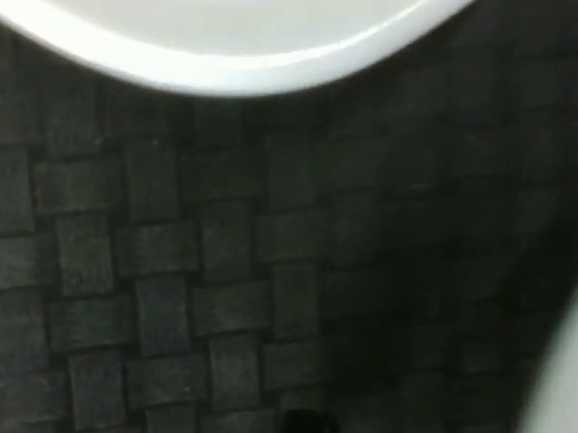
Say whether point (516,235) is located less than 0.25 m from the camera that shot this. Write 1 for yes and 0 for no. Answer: 1
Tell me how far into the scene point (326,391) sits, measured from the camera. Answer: 0.136 m
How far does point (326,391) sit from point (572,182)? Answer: 0.054 m
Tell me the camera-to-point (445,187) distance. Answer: 0.137 m
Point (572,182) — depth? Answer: 0.143 m
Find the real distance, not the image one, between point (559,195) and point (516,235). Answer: 0.010 m
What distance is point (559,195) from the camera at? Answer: 0.143 m
